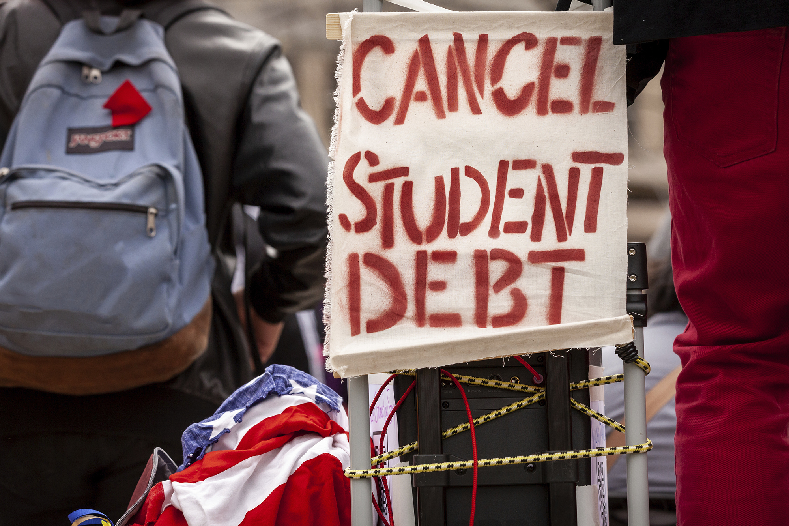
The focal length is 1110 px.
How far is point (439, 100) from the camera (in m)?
1.116
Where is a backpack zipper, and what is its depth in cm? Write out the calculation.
Pixel: (94, 207)
Edge pixels: (11, 204), (157, 213)
Span in pixels = √((157 − 11)² + (213 − 204)²) = 146 px
Actual span ≈ 19.8 cm
Distance = focal length × actual span / span in pixels = 1110 × 19.8 / 146 = 150.5 cm
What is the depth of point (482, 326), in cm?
109.6
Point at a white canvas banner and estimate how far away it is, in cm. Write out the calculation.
Pixel: (475, 189)
Edge pixels: (440, 362), (509, 15)
Span in pixels = √((509 − 440)² + (362 − 15)²) = 354 px
Actual span ≈ 35.5 cm
Distance = focal length × actual span / span in pixels = 1110 × 35.5 / 354 = 111.3 cm
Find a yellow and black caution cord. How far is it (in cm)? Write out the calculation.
Pixel: (501, 412)
Edge pixels: (344, 471), (647, 372)
Span in pixels = √((647 − 344)² + (471 − 372)²) = 319 px
Actual span ≈ 31.8 cm
Distance = focal length × actual span / span in pixels = 1110 × 31.8 / 319 = 110.7 cm
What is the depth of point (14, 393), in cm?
162.3
